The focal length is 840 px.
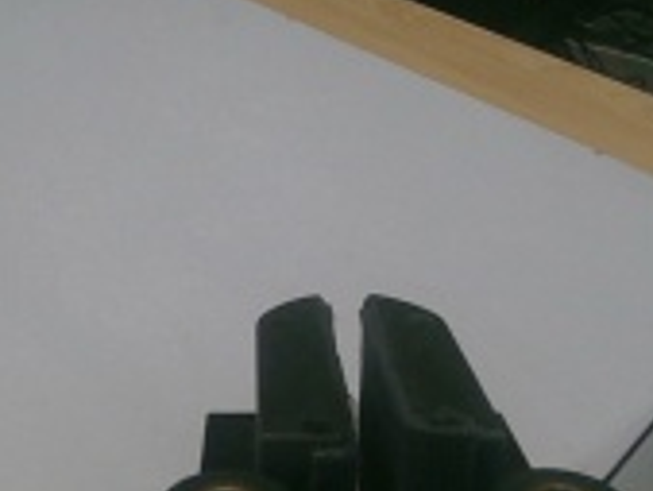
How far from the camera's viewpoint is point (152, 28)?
1.632 ft

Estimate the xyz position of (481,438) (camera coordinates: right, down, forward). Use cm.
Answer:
(1.4, 1.7, 7.5)

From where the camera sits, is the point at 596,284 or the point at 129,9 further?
the point at 129,9

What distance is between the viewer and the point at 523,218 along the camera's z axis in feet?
1.211

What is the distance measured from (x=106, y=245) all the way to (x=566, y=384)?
0.624 feet

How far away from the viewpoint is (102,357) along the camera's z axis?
30.2 cm

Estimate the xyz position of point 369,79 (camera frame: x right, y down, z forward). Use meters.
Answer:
(0.021, -0.087, 0.456)

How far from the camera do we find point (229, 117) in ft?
1.401

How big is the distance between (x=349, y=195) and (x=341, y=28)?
191 mm

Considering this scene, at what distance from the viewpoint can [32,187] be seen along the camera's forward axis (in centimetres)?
37.9

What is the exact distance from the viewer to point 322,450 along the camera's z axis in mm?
74

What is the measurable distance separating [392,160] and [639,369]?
0.149 meters

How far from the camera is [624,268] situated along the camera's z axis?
34.6cm

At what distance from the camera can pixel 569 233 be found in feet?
1.188

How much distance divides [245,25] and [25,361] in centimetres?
27.1

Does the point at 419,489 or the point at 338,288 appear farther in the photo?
the point at 338,288

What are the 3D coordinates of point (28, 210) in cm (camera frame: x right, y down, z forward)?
(-13.3, -1.6, 36.6)

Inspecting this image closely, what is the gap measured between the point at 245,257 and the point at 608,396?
0.486ft

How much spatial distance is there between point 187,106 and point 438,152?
0.425 feet

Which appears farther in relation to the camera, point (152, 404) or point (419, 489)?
point (152, 404)

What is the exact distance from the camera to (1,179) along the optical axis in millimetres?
384

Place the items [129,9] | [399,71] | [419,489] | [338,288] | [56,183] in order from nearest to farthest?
1. [419,489]
2. [338,288]
3. [56,183]
4. [399,71]
5. [129,9]

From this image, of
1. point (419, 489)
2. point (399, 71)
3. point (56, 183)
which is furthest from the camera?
point (399, 71)
